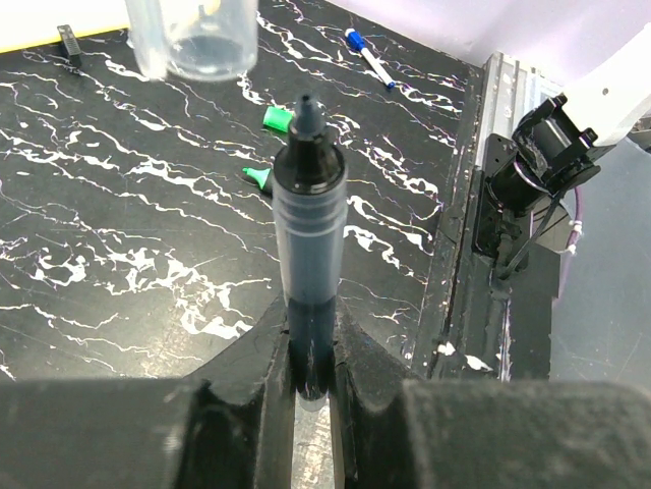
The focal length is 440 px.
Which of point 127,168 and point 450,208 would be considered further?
point 450,208

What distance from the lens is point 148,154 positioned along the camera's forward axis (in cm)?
45.5

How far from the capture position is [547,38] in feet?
2.23

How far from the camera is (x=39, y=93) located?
453mm

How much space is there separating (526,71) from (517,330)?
1.511ft

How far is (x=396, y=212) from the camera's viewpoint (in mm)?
508

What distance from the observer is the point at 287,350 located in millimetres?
100

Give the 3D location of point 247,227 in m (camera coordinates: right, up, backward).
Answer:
(-0.079, 0.017, -0.447)

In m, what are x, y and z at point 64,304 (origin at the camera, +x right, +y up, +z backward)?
(-0.220, -0.050, -0.364)

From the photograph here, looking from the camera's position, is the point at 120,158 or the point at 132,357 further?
the point at 120,158

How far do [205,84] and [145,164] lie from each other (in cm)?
13.7

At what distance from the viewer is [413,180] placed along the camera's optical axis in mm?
539

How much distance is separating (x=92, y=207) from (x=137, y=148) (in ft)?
0.27

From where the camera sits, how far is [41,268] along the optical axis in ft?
1.22

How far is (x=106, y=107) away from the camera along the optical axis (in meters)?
0.47

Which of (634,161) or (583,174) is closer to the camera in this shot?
(583,174)

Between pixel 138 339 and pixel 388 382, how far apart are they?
1.120ft

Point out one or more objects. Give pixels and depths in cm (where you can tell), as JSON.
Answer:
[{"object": "clear pen cap", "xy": [192, 39]}, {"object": "slim dark pen", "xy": [307, 219]}, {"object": "blue cap", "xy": [355, 40], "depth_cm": 62.2}]
